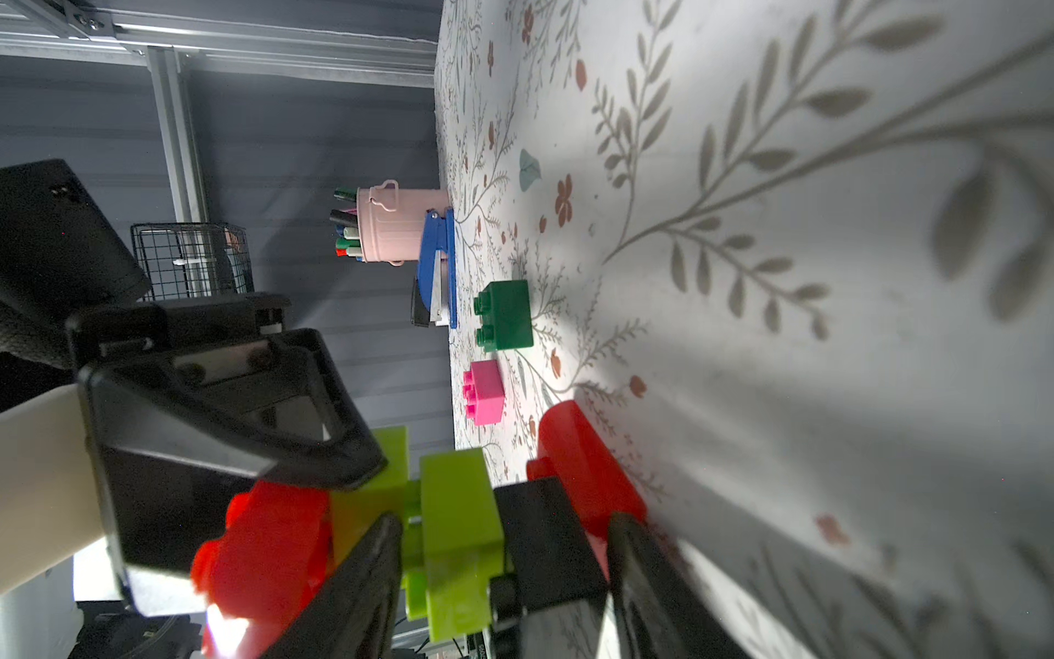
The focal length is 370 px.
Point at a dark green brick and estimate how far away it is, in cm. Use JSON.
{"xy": [503, 314], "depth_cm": 18.0}
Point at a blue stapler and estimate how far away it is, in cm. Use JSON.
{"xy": [437, 274], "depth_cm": 46.1}
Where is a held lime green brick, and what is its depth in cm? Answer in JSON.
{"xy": [392, 453], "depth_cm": 11.0}
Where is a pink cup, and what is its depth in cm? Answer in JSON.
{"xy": [399, 224], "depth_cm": 47.0}
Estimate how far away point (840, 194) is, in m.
0.049
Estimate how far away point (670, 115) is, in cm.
7.9
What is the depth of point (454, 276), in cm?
46.2
